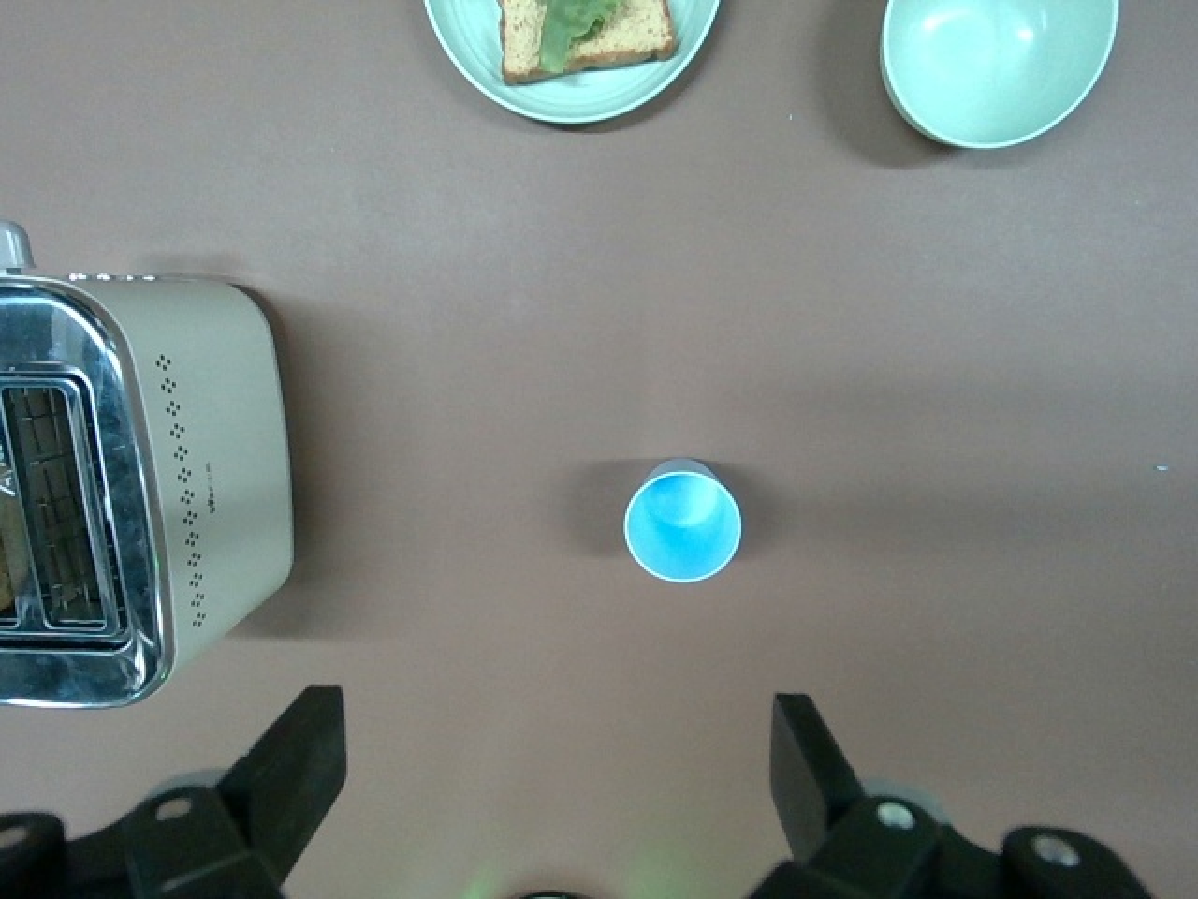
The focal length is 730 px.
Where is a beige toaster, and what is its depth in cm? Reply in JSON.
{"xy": [141, 487], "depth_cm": 39.5}
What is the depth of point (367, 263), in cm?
53.2
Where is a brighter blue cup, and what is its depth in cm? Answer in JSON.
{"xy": [684, 525], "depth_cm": 55.7}
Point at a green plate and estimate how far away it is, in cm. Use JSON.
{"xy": [571, 85], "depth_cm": 48.8}
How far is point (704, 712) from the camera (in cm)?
60.2
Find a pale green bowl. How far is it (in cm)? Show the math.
Location: (998, 66)
Opposite edges: (882, 74), (1099, 74)
Size in the image = 1099 - 882 = 217 px
Physical size ≈ 12.6 cm
Depth = focal length × physical size / size in the image = 730 × 12.6 / 217 = 42.4 cm
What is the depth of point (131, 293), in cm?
41.7
